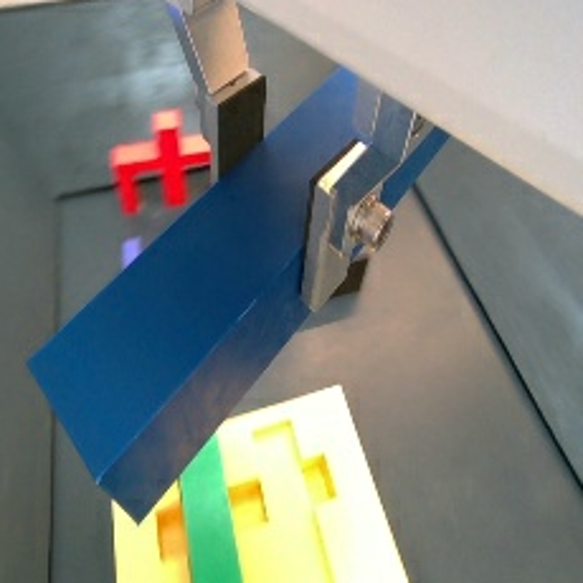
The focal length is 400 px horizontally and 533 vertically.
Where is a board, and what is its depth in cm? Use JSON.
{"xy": [371, 563], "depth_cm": 33.1}
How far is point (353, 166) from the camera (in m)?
0.123
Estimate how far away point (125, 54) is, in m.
0.578
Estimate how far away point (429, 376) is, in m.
0.475
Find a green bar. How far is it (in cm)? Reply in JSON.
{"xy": [229, 563], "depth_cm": 30.3}
